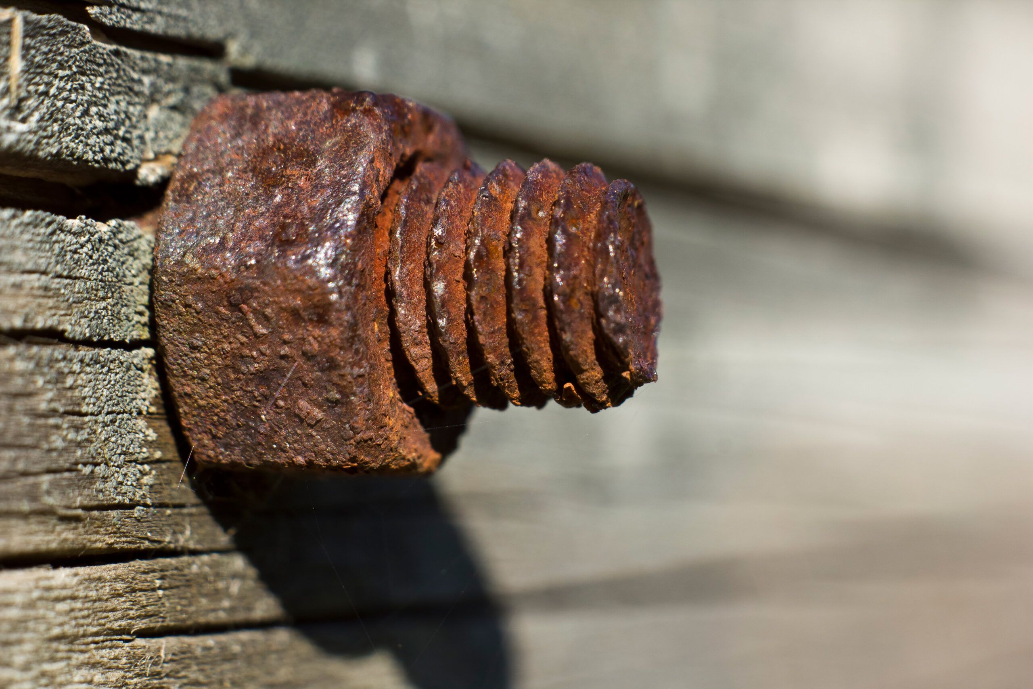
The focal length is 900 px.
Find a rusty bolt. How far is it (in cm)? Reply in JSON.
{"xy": [385, 284], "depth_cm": 6.4}
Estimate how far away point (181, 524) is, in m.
0.071
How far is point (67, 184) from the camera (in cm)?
6.6
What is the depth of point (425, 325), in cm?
6.3
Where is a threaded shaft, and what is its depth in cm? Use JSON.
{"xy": [519, 285], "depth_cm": 5.9}
